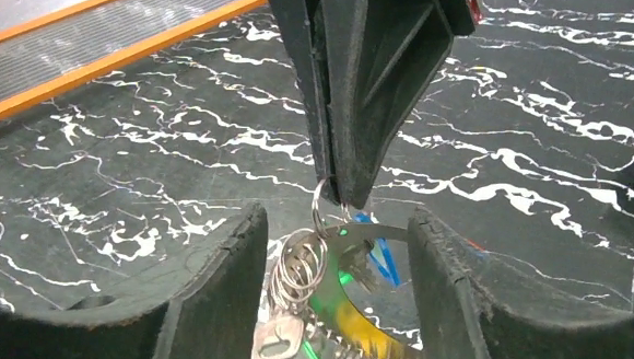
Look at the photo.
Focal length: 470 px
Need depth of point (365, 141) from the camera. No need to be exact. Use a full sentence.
Point (365, 141) is at a depth of 17 centimetres.
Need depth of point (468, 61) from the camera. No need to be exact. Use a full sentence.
Point (468, 61) is at a depth of 47 centimetres.
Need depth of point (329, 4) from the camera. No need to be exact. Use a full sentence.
Point (329, 4) is at a depth of 15 centimetres.
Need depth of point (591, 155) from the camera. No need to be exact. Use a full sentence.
Point (591, 155) is at a depth of 37 centimetres.
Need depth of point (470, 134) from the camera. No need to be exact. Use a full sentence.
Point (470, 134) is at a depth of 40 centimetres.
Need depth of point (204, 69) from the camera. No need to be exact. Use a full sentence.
Point (204, 69) is at a depth of 52 centimetres.
